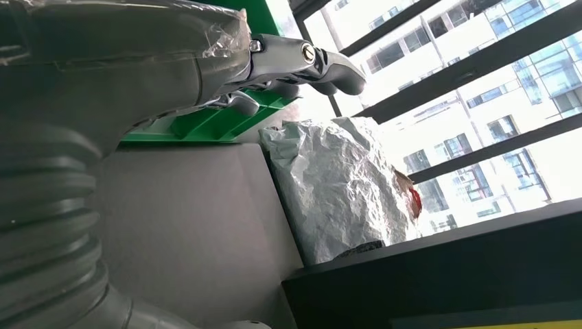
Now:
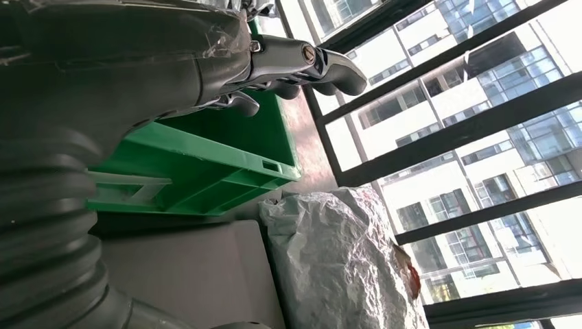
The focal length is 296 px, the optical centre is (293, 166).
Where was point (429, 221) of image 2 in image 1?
[432, 164]
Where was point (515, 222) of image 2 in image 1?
[518, 163]
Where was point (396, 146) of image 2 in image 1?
[397, 91]
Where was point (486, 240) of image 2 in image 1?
[489, 182]
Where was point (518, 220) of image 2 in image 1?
[521, 160]
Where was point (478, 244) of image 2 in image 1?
[481, 186]
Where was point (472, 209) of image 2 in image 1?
[475, 149]
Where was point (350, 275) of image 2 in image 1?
[353, 193]
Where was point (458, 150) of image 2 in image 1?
[461, 91]
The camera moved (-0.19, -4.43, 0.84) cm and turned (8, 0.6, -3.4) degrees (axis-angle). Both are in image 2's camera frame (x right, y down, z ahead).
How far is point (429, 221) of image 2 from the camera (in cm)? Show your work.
Same point in image 1: (432, 164)
Lens distortion: small
Corrected for the turn = (432, 164) rotated by (-8, -0.6, 3.4) degrees = (428, 214)
Shift in y = 214 - 221 = -7 px, too small to triangulate
Estimated depth ≈ 255.7 cm
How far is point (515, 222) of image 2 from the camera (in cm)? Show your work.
Same point in image 1: (518, 163)
Lens distortion: small
Corrected for the turn = (518, 163) rotated by (-8, -0.6, 3.4) degrees = (514, 218)
Shift in y = 218 - 222 = -4 px, too small to triangulate
Estimated depth ≈ 222.9 cm
